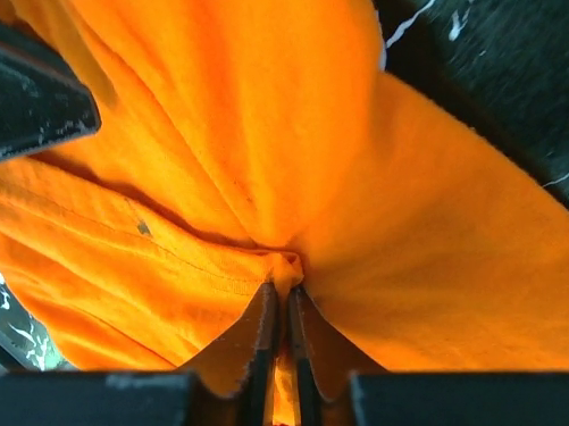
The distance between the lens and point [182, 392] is 1.5in.
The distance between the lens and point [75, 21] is 5.4in.
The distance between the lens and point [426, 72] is 4.1in.
